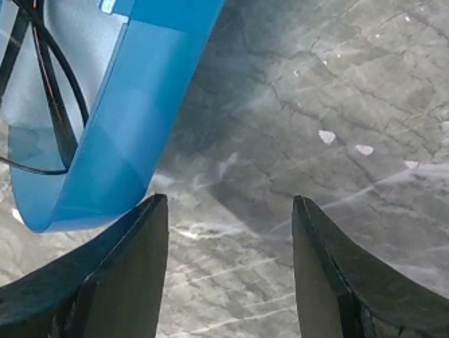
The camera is 5.3 inches above the work surface.
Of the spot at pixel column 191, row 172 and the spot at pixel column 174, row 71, the spot at pixel column 191, row 172 is lower.
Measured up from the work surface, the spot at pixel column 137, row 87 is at 1.5 inches.
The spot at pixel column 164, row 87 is 1.3 inches above the work surface.
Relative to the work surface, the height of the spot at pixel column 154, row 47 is 1.4 inches.
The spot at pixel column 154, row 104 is 1.3 inches above the work surface.
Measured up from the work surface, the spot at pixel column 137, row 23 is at 1.6 inches.
